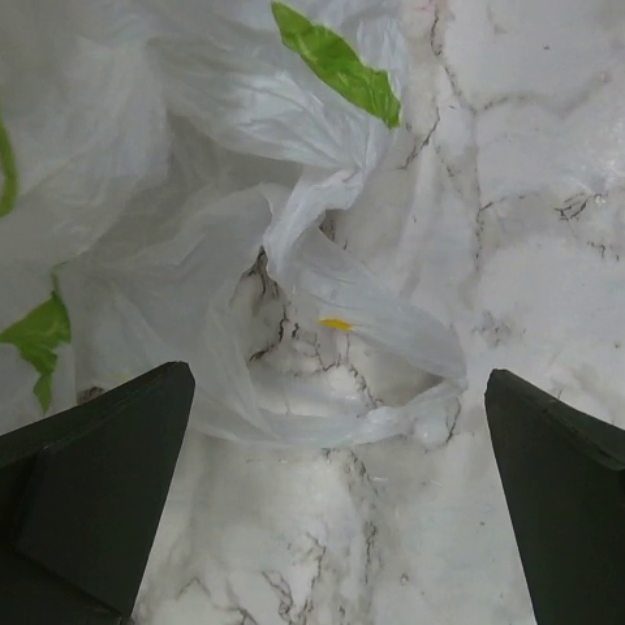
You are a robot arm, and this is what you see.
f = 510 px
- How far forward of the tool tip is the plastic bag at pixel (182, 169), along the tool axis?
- About 4.0 inches.
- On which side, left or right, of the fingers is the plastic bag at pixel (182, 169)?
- I'd say left.
